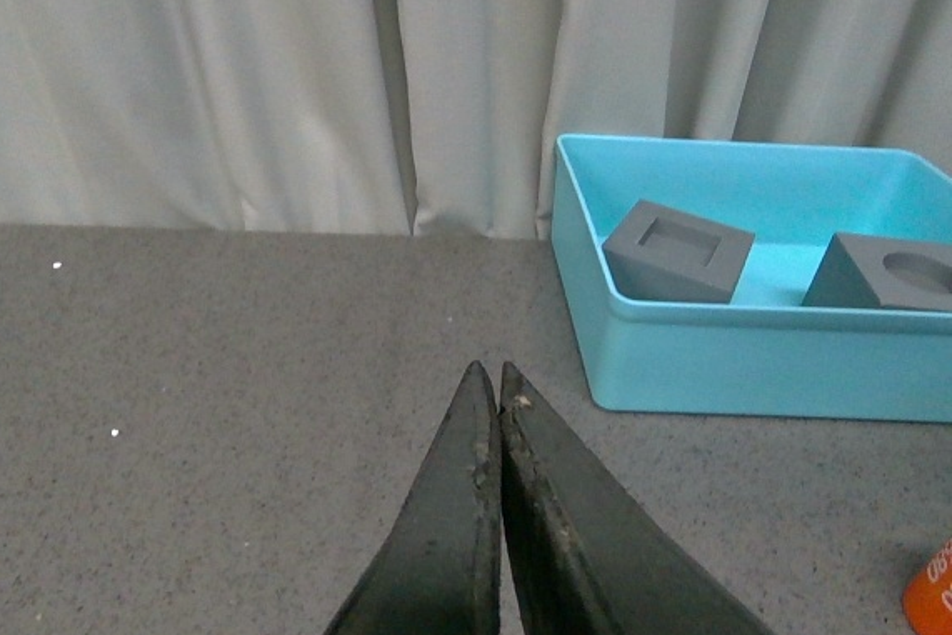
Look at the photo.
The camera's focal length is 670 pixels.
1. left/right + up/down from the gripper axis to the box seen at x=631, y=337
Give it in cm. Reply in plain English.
Shift 12.0 cm right and 17.6 cm down.
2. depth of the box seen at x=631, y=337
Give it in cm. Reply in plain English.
It's roughly 40.7 cm from the lens.
